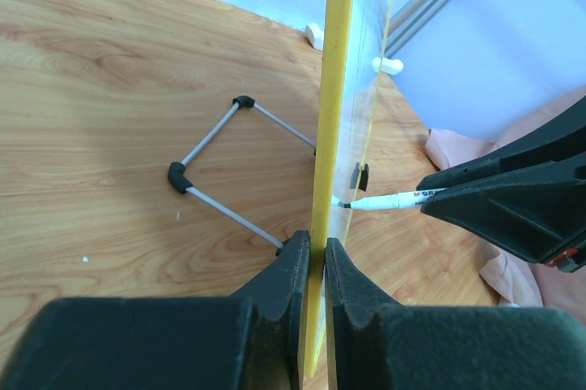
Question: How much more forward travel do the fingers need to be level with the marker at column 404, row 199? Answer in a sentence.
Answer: In the gripper's forward direction, the gap from the tips to the marker at column 404, row 199 measures 0.053 metres.

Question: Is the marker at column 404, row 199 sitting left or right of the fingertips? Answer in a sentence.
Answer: Compared with the jaws, the marker at column 404, row 199 is off to the right.

